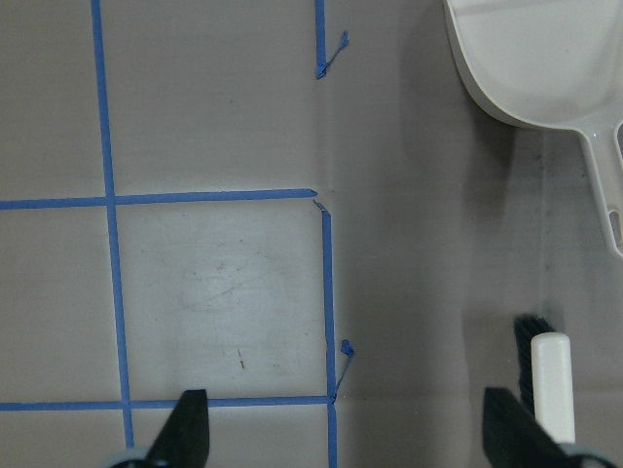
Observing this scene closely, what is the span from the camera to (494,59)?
1.578ft

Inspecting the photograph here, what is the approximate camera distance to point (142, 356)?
522 millimetres

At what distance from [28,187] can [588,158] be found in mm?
581

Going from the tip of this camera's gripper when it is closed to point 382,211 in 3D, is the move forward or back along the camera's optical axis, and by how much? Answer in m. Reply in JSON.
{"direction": "forward", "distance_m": 0.340}

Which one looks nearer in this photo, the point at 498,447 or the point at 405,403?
the point at 498,447

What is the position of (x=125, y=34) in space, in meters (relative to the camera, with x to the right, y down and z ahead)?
(-0.203, -0.216, 0.484)

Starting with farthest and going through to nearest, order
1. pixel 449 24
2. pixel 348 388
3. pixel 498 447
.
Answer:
pixel 348 388 > pixel 449 24 > pixel 498 447

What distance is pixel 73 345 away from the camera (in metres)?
0.522

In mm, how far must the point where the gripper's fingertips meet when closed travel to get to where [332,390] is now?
381

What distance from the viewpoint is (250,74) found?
0.487 metres

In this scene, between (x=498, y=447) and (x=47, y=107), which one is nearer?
(x=498, y=447)

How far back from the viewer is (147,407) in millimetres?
528

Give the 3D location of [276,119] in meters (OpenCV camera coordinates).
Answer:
(-0.040, -0.127, 0.492)

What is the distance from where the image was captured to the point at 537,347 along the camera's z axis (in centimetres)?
45.9

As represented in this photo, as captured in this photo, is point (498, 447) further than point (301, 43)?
No

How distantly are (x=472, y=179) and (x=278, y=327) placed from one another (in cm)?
27.1

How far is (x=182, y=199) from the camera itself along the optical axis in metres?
0.502

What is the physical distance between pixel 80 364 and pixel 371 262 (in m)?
0.357

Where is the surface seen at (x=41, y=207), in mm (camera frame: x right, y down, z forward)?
(-305, -32, 505)

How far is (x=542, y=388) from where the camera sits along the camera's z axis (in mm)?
464

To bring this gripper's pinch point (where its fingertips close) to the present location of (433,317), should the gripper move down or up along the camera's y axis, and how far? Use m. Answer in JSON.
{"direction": "down", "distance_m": 0.035}

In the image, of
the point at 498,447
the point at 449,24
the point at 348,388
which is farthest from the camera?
the point at 348,388

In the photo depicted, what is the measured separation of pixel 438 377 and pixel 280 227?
0.249 meters

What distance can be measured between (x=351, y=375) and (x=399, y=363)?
0.057 metres

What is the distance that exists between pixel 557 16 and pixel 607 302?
31.7 centimetres

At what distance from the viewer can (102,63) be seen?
0.488 meters

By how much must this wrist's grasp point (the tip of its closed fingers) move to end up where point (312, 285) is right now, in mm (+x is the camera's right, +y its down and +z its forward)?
(-14, -2, 350)
